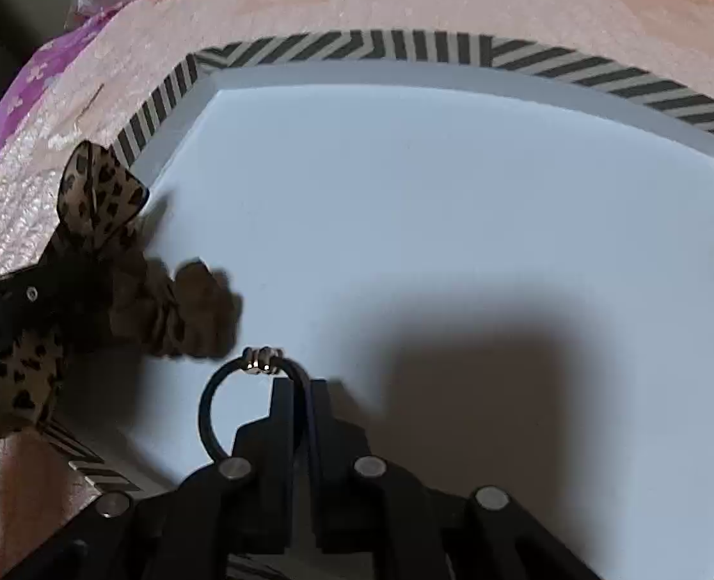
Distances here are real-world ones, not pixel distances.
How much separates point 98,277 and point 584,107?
0.797ft

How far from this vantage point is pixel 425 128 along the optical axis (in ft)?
0.573

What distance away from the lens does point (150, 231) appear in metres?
0.182

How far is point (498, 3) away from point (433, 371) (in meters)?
0.286

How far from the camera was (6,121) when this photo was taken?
0.366 metres

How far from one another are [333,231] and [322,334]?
4.4cm

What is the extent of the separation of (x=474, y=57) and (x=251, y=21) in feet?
0.769

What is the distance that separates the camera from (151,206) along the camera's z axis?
19.1 centimetres

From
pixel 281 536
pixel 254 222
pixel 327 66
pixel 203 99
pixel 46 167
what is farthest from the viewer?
pixel 46 167

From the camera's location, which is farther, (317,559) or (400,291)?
(400,291)

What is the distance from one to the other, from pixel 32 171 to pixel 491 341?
1.297ft

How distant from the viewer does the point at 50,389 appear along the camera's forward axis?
0.116 metres

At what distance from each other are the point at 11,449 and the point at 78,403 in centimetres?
7.0

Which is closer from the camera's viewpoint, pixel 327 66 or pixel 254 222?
pixel 254 222

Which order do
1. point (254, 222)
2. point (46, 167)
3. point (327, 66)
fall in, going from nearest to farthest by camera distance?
point (254, 222), point (327, 66), point (46, 167)

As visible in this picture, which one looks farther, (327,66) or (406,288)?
(327,66)

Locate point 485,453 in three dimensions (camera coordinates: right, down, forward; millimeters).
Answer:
(42, 51, 112)

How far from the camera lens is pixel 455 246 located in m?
0.146

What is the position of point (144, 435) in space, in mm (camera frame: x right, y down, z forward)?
(-84, 60, 134)

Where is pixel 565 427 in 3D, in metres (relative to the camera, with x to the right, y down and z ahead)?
(0.070, 0.044, 0.110)

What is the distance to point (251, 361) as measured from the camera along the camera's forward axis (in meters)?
0.138

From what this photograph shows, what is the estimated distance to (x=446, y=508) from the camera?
73 millimetres

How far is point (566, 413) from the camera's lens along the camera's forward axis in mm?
112
